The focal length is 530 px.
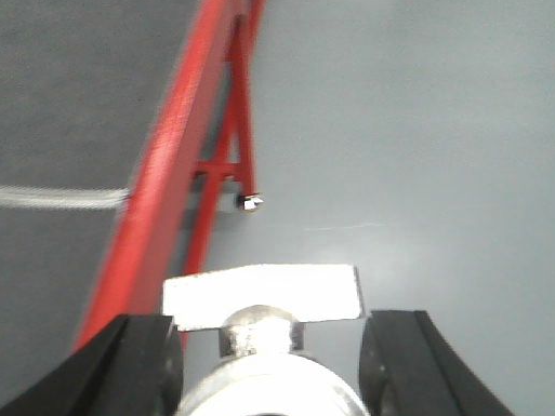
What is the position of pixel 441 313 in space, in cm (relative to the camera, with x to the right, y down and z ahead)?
(40.2, 25.9, 133.6)

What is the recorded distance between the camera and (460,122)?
5.726 feet

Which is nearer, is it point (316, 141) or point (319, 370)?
point (319, 370)

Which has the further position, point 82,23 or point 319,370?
point 82,23

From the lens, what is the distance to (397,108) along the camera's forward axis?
5.875ft

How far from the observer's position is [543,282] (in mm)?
1396

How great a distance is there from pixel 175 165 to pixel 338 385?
0.540 m

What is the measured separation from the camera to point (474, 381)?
0.312ft

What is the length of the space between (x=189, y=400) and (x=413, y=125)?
1.711 m

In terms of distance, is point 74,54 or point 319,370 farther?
point 74,54

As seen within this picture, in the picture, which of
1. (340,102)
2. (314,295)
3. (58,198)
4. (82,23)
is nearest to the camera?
(314,295)

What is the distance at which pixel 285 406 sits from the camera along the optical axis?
0.112 meters

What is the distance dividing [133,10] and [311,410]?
80.7cm

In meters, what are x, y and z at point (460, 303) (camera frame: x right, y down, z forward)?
(0.459, 0.239, 1.373)

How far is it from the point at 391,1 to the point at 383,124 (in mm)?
712

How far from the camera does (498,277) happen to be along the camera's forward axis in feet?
4.624

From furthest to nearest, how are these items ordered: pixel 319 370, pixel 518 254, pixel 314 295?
1. pixel 518 254
2. pixel 314 295
3. pixel 319 370

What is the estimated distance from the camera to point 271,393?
114 millimetres

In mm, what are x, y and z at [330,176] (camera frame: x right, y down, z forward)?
(160, -95, 1622)

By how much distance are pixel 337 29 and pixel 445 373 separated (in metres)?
2.103

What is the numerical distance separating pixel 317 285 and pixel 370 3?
2201 millimetres

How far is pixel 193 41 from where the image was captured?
75.1 cm

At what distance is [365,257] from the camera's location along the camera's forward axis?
1.463 meters
